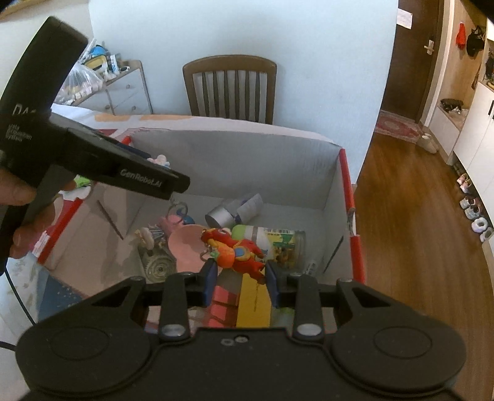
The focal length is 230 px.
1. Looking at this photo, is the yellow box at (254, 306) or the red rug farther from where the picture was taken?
The red rug.
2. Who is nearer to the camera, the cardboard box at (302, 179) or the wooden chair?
The cardboard box.
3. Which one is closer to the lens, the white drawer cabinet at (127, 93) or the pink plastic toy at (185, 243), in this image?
The pink plastic toy.
